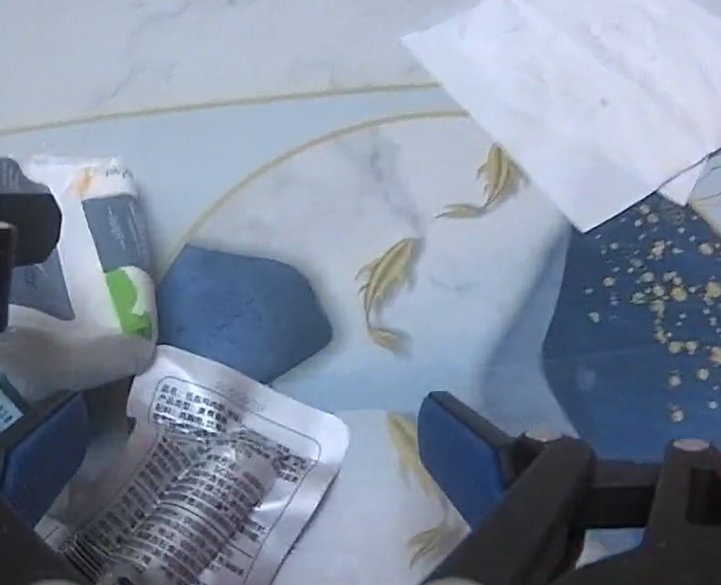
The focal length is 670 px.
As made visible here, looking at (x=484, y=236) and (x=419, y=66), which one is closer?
(x=484, y=236)

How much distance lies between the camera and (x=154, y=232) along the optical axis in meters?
0.266

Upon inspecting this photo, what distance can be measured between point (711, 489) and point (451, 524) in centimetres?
12.9

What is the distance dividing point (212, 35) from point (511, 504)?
322 mm

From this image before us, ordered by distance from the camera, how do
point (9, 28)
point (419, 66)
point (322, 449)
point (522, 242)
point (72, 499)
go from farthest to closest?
point (9, 28) > point (419, 66) > point (522, 242) > point (322, 449) > point (72, 499)

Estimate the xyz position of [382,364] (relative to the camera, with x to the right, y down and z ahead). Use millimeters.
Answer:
(8, 25, 233)

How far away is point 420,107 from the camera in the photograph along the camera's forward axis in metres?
0.303

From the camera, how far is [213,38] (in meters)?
0.340

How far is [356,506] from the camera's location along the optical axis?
0.674 feet

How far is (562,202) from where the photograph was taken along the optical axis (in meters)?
0.270

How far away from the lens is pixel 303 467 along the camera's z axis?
0.206 metres

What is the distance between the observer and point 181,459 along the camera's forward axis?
0.619ft

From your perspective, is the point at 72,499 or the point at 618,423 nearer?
the point at 72,499

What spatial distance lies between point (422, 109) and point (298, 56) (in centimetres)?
7.4

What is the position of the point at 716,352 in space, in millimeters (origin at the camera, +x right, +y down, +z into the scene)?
(135, 24, 231)

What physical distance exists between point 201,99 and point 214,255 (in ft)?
0.315

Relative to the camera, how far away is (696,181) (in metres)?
0.275
